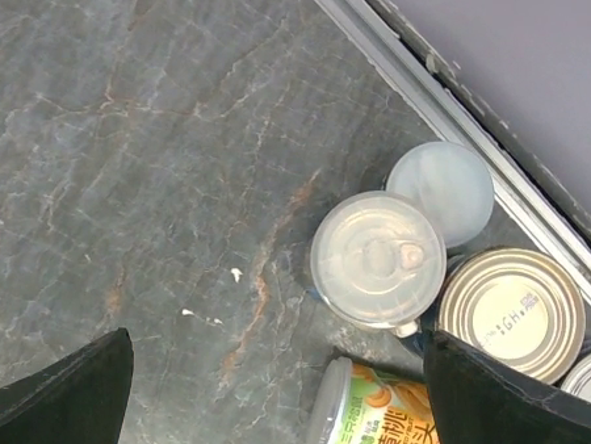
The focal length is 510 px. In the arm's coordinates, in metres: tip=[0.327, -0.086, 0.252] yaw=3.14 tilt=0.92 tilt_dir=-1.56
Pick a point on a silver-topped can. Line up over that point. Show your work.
Silver-topped can: pixel (511, 302)
Going straight down, the gripper lands at: (282, 321)
Offset right in the picture ≈ 0.127 m
Offset up in the picture ≈ 0.014 m
Picture right, in the arm's axes = (cos(yaw), sin(yaw)) = (cos(3.14), sin(3.14)) = (-1.000, 0.002)
Picture up, in the arm's axes = (-sin(yaw), cos(yaw)) = (-0.002, -1.000)
Move = offset right × picture right + offset up × picture up = 0.127 × (-1.000, 0.002) + 0.014 × (-0.002, -1.000) = (-0.127, -0.014) m
Goal = tip + move = (0.327, -0.086) + (-0.127, -0.014) = (0.200, -0.100) m
Length of the move = √((-0.127)² + (-0.014)²) = 0.128 m
Already lined up (within 0.02 m)? 0.128 ≥ 0.02, so no
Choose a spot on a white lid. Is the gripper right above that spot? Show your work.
White lid: pixel (377, 263)
Going straight down, the gripper lands at: (282, 321)
Offset right in the picture ≈ 0.047 m
Offset up in the picture ≈ 0.033 m
Picture right, in the arm's axes = (cos(yaw), sin(yaw)) = (cos(3.14), sin(3.14)) = (-1.000, 0.002)
Picture up, in the arm's axes = (-sin(yaw), cos(yaw)) = (-0.002, -1.000)
Move = offset right × picture right + offset up × picture up = 0.047 × (-1.000, 0.002) + 0.033 × (-0.002, -1.000) = (-0.047, -0.033) m
Goal = tip + move = (0.327, -0.086) + (-0.047, -0.033) = (0.280, -0.119) m
Length of the move = √((-0.047)² + (-0.033)²) = 0.057 m
Lined up (within 0.02 m)? 0.057 ≥ 0.02, so no
